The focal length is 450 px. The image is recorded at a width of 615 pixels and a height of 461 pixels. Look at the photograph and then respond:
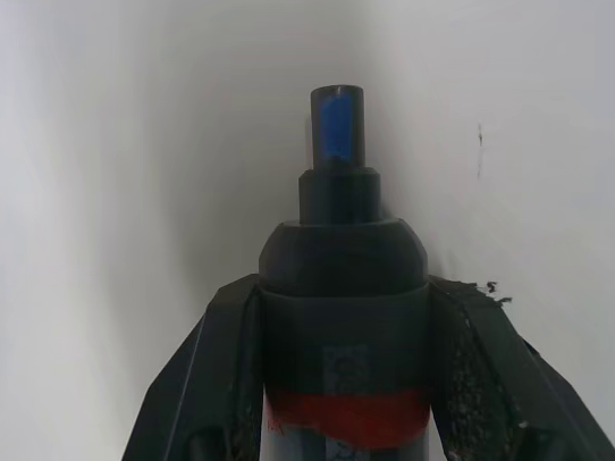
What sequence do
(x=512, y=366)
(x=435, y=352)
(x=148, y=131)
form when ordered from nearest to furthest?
(x=512, y=366), (x=435, y=352), (x=148, y=131)

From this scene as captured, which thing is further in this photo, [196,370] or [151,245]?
[151,245]

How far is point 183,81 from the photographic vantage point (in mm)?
105

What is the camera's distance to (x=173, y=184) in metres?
0.108

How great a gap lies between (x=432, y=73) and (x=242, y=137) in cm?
4.4

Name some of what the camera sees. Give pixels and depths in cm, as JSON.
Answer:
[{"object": "electric screwdriver", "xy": [340, 259], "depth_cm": 8.0}]

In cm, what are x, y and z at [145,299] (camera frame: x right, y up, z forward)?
(-4.1, -1.8, 11.3)

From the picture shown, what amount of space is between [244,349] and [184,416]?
0.045ft

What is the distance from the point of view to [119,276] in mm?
114

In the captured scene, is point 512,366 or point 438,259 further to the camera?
point 438,259

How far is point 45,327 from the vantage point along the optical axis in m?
0.120

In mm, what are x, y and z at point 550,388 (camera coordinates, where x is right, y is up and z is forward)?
(34, -22, 61)

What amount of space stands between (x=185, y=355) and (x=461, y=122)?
0.075 m

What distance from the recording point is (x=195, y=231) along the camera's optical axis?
0.107m

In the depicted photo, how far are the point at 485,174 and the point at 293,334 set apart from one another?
0.181ft

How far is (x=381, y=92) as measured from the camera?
0.098 m

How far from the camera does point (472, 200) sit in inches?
3.86

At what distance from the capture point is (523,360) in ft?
0.209
